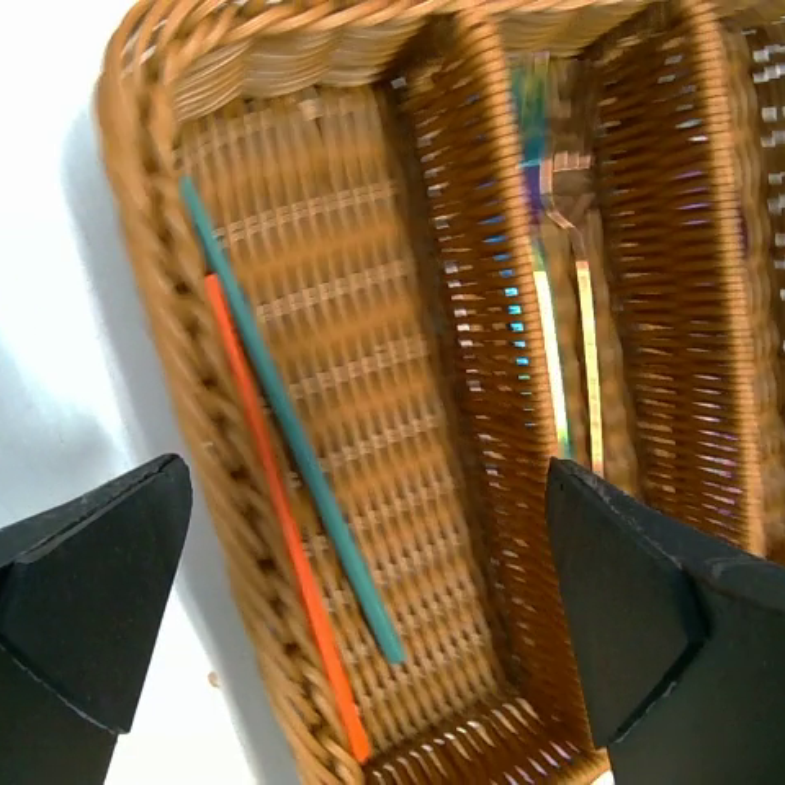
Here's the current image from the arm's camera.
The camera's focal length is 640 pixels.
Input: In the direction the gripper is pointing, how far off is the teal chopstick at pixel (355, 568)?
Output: 1.9 cm
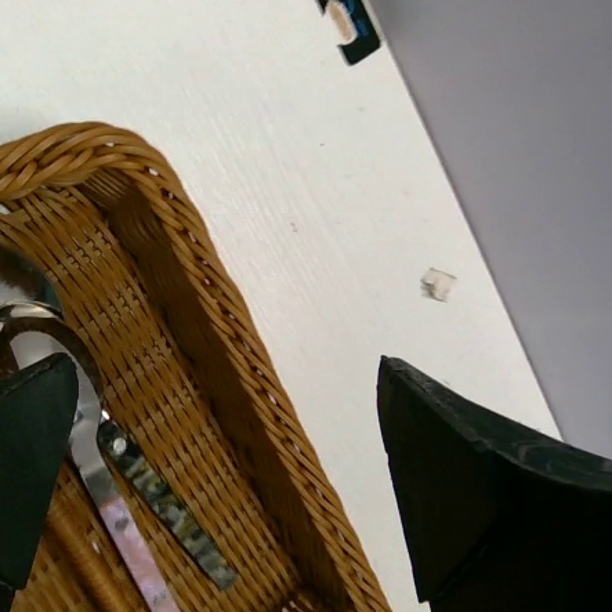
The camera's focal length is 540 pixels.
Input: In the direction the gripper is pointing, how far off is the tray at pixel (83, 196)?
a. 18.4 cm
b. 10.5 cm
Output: b
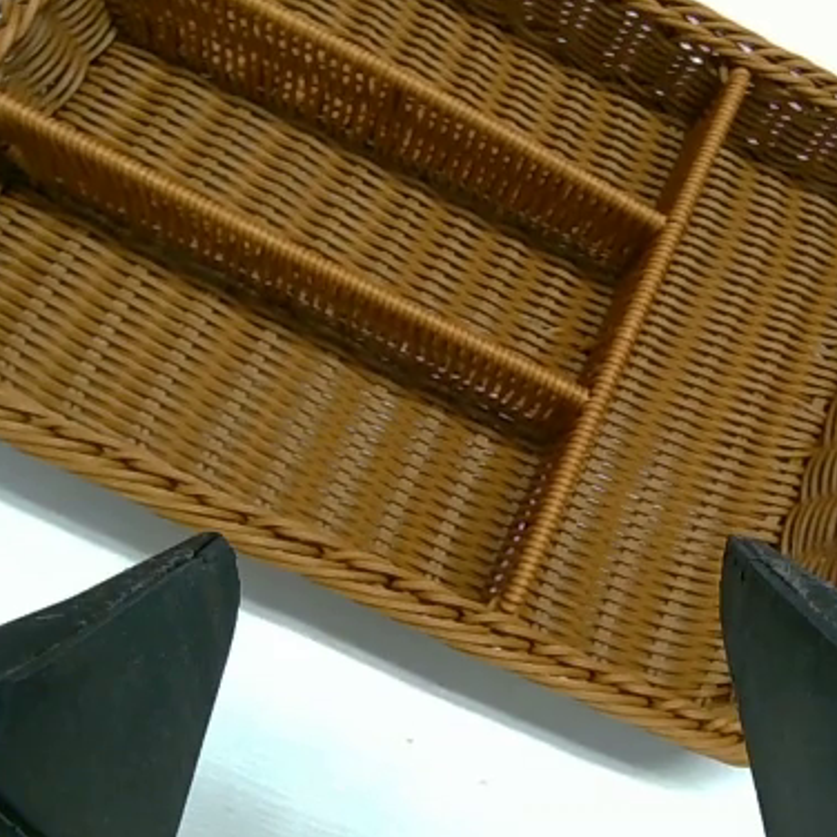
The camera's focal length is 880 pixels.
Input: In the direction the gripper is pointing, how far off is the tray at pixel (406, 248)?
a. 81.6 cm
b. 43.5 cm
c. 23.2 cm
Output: c
